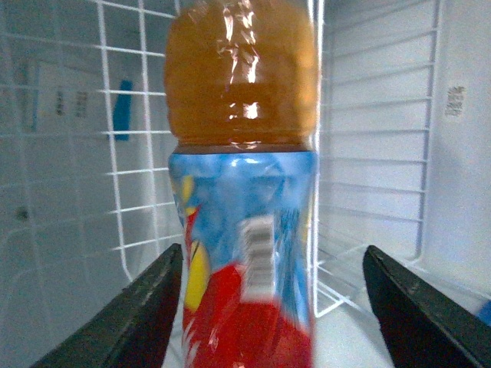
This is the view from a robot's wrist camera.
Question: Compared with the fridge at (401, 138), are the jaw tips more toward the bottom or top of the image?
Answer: bottom

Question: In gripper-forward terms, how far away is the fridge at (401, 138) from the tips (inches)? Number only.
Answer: 10.1

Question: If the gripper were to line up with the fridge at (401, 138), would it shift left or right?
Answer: right

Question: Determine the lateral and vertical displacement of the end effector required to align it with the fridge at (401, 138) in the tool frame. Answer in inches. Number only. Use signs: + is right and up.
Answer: (6.7, -2.2)

